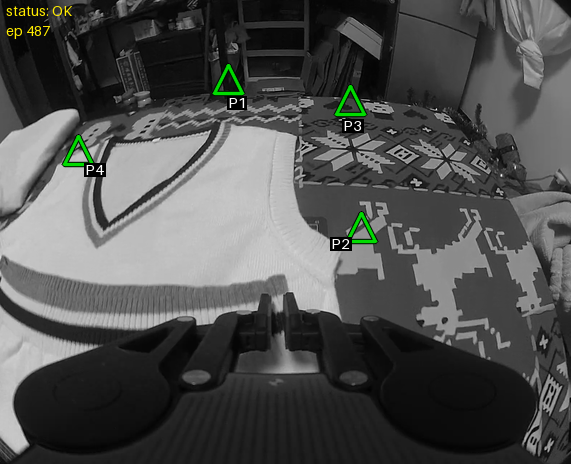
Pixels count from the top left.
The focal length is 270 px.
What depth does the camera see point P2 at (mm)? 223 mm
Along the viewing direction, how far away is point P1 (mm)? 1395 mm
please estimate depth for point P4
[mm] 333 mm
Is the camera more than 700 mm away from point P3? No
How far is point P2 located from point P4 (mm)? 447 mm
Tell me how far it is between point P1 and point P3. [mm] 1313 mm
